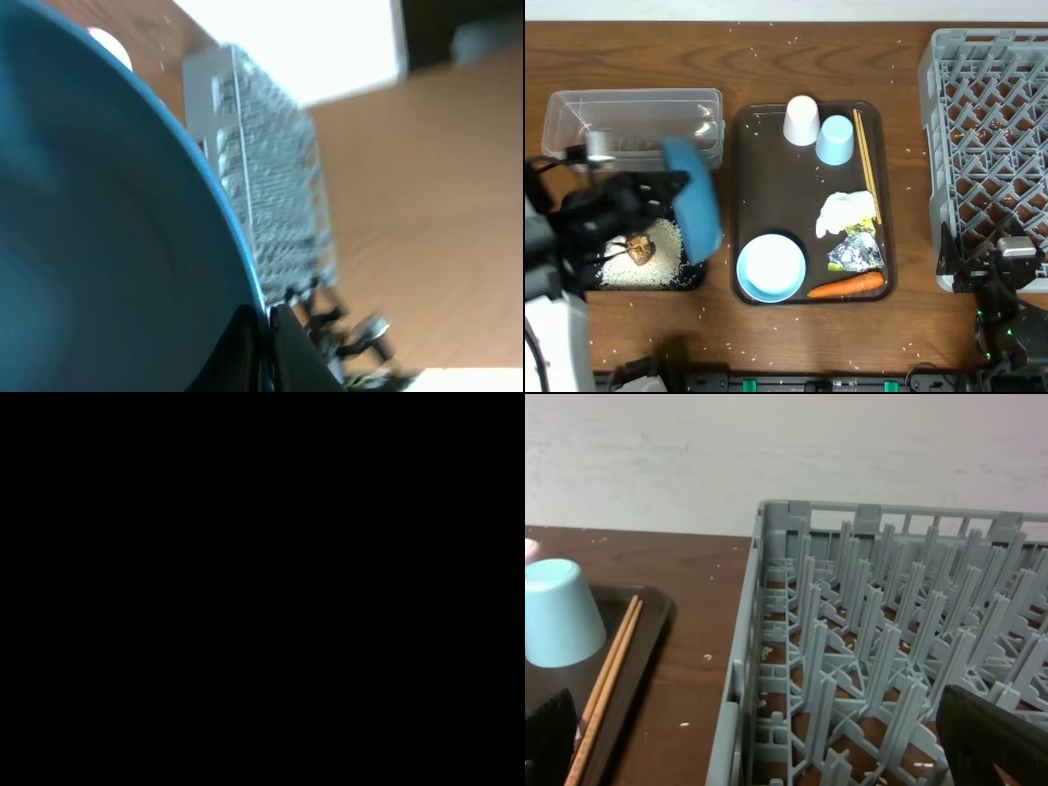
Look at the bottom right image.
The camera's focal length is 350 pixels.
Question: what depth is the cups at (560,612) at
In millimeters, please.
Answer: Roughly 297 mm from the viewpoint.

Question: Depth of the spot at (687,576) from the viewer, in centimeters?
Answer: Roughly 47.7 cm.

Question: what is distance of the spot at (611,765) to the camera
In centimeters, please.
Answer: Depth: 24.1 cm.

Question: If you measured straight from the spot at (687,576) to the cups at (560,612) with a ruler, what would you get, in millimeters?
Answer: About 195 mm, straight-line.

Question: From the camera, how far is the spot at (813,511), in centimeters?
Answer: Looks like 52.6 cm.

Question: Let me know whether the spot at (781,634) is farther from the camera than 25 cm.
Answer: Yep

